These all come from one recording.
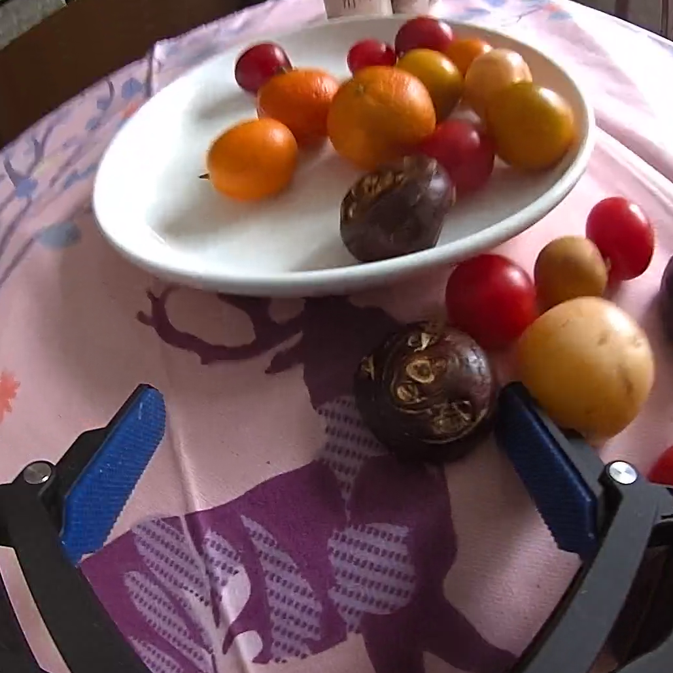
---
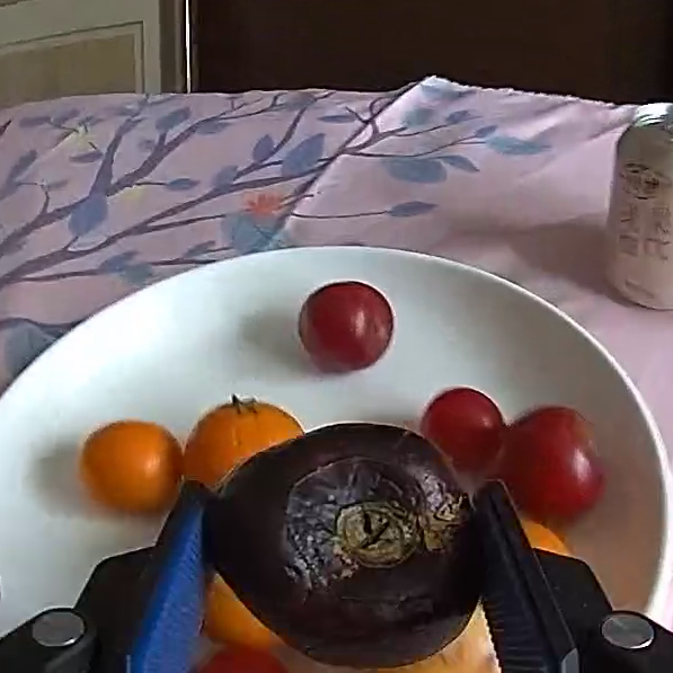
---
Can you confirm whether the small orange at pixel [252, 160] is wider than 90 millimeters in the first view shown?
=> No
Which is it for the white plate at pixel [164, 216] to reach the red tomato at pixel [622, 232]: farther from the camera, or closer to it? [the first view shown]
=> Closer
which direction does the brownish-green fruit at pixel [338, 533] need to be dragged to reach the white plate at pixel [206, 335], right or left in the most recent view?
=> Left
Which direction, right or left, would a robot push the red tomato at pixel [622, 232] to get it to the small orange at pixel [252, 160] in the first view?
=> Left
